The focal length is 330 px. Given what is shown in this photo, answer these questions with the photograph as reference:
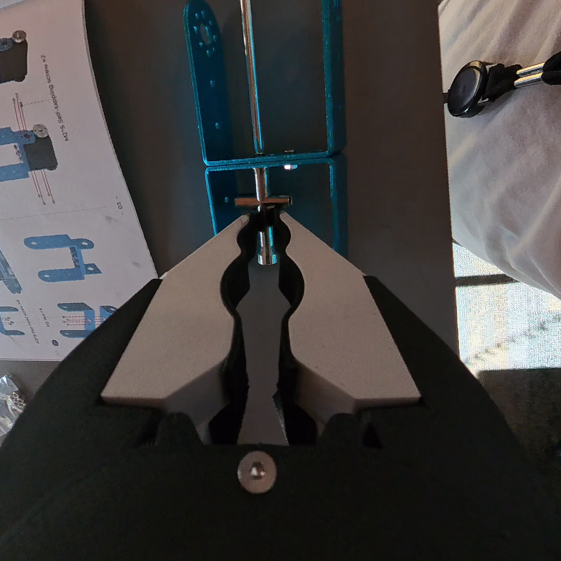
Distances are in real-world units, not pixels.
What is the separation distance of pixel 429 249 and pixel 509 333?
151.7cm

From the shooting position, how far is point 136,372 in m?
0.071

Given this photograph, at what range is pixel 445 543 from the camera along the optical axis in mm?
48

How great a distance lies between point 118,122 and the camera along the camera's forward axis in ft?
0.511

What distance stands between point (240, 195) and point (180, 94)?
57mm

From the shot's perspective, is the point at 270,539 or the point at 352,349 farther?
the point at 352,349

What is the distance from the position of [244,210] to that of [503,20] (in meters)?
0.173

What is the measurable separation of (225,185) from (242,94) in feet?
0.139

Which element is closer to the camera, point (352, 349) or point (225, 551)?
point (225, 551)

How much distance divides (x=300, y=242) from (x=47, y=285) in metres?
0.184

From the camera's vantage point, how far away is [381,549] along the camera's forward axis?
48 mm

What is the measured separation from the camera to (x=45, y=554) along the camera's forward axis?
1.79 inches

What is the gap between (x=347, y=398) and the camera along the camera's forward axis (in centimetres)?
6.8

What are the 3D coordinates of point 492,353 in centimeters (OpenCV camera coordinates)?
(88.1, 29.2, 144.6)

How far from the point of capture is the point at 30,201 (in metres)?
0.175

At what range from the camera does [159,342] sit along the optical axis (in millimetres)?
77

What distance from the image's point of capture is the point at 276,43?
13.0 cm

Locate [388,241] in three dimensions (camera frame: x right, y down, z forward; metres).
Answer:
(0.052, -0.020, 0.159)

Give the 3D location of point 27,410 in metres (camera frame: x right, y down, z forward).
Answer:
(-0.049, 0.025, 0.064)
